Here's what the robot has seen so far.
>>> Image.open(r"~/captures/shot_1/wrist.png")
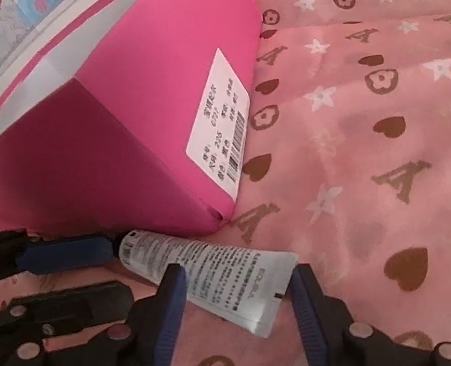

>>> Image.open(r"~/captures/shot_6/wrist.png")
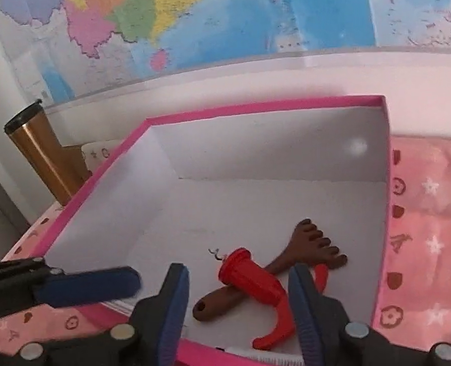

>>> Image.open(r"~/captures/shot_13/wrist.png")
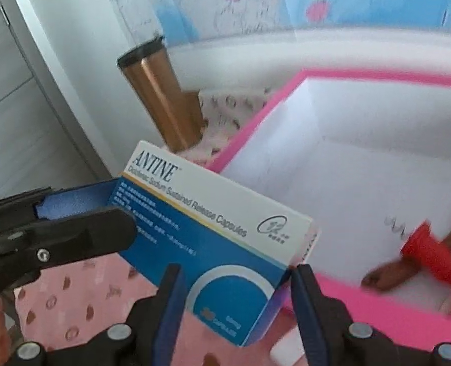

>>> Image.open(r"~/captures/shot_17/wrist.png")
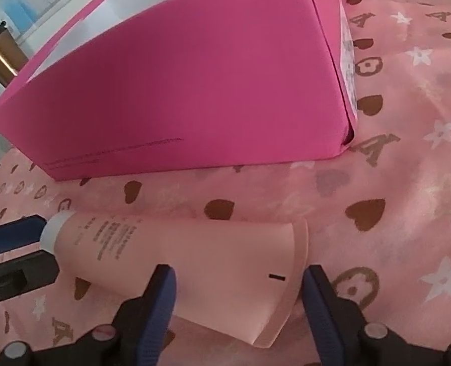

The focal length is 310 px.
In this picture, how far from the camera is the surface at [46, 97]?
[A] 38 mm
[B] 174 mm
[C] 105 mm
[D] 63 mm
[B] 174 mm

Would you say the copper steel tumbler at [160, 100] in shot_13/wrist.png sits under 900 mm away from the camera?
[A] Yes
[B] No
[A] Yes

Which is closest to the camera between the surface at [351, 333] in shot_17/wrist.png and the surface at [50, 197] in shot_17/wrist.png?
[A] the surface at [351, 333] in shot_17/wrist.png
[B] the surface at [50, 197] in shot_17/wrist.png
[A] the surface at [351, 333] in shot_17/wrist.png

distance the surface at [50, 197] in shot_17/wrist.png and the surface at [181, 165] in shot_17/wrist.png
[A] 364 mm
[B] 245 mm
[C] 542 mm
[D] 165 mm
[D] 165 mm

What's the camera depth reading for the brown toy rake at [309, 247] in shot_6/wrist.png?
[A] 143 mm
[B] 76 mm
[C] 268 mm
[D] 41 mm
[C] 268 mm

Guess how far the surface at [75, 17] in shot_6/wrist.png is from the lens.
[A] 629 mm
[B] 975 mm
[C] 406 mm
[C] 406 mm

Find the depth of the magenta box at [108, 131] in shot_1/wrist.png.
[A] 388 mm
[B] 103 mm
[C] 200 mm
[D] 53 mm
[B] 103 mm

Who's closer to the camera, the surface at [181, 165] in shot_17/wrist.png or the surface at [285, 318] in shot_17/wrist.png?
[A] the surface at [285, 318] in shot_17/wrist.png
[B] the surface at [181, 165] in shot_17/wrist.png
[A] the surface at [285, 318] in shot_17/wrist.png

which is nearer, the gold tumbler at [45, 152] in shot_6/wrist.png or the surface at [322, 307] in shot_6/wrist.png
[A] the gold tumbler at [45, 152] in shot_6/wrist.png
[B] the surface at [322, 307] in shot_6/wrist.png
[B] the surface at [322, 307] in shot_6/wrist.png

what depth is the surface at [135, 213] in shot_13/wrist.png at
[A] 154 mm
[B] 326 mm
[A] 154 mm

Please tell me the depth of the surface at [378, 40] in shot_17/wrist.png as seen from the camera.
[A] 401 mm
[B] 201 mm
[B] 201 mm

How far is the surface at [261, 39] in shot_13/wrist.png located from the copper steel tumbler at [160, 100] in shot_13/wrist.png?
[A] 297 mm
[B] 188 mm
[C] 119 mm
[B] 188 mm

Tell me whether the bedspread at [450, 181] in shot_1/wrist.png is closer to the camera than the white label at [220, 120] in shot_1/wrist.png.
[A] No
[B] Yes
[B] Yes

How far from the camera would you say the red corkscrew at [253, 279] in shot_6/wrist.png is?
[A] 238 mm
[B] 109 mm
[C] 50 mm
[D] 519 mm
[A] 238 mm

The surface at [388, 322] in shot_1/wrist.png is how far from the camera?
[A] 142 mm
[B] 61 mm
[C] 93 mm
[C] 93 mm

